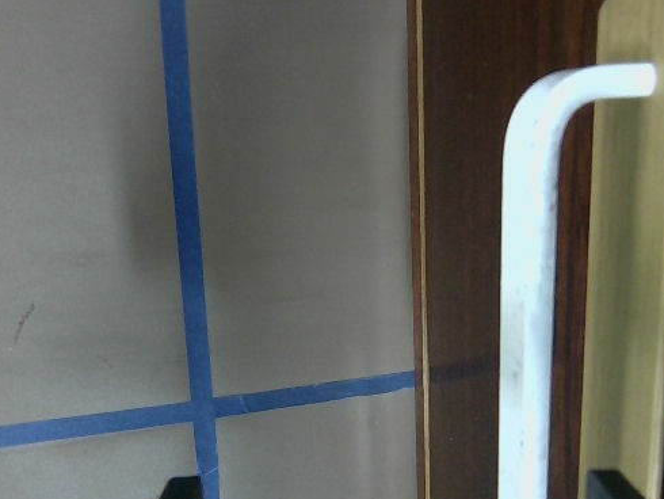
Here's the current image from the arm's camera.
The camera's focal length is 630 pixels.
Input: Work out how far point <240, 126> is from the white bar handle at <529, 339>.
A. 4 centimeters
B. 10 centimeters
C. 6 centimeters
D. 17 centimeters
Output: D
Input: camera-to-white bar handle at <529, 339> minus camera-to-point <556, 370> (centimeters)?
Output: -4 centimeters
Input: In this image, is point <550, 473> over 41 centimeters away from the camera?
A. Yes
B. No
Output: B
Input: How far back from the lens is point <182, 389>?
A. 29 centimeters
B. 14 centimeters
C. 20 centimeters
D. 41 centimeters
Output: A
